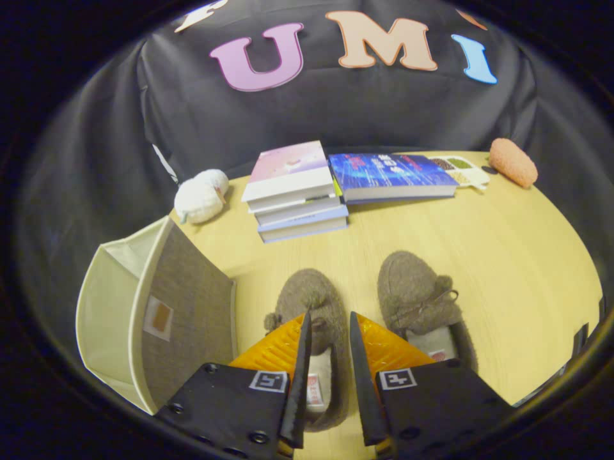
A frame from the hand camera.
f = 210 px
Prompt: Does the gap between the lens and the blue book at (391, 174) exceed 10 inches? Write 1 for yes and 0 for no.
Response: 1

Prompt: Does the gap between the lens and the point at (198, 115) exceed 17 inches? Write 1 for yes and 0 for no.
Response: 1

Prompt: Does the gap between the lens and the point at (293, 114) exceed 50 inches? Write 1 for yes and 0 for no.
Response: 0

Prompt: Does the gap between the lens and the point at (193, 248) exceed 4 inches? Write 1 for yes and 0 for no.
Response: 1

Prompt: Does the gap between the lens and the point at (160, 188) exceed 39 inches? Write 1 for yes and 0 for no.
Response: 0

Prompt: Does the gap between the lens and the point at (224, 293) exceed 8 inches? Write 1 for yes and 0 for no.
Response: 1

